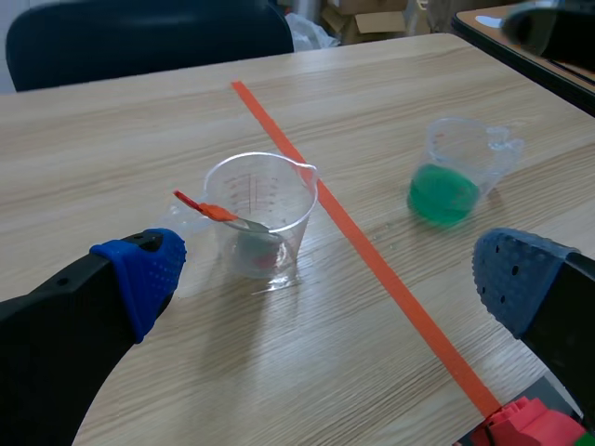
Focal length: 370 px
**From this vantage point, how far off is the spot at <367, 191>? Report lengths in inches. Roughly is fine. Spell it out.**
seventeen inches

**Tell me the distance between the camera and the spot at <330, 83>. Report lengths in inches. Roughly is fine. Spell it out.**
twenty-four inches

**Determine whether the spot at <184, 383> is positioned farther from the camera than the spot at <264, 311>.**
no

